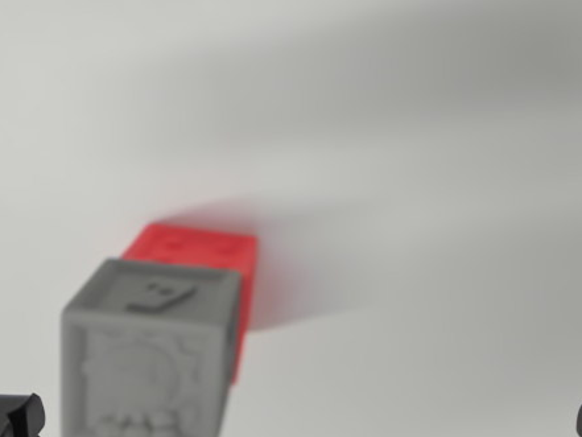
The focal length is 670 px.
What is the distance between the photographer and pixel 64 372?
0.753ft

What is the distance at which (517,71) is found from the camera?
29.8cm

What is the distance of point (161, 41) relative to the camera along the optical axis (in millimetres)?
301

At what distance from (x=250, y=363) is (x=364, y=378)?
0.060 metres

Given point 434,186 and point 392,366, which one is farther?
point 392,366

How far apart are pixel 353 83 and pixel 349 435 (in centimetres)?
18.4

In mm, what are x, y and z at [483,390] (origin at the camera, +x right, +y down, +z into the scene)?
(101, 90, 344)

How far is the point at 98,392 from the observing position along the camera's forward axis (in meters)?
0.233

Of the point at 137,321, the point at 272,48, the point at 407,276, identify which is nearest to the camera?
the point at 137,321

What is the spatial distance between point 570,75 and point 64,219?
0.244m

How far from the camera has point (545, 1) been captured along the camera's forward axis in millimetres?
289

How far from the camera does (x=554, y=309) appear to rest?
330 mm

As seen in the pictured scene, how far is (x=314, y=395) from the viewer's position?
13.71 inches

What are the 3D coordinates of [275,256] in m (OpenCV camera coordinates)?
(-0.008, 0.019, 0.327)

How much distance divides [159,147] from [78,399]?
126 mm

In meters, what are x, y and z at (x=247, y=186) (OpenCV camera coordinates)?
(-0.021, -0.015, 0.318)

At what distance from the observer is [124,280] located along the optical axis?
0.258 metres

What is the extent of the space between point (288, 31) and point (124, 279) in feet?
0.422

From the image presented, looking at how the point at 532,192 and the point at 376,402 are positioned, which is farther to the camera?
the point at 376,402

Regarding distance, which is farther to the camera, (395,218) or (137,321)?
(395,218)

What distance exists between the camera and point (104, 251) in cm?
33.0

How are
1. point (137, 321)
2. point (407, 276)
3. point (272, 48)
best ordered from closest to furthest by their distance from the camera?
point (137, 321), point (272, 48), point (407, 276)

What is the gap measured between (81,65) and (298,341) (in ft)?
0.545
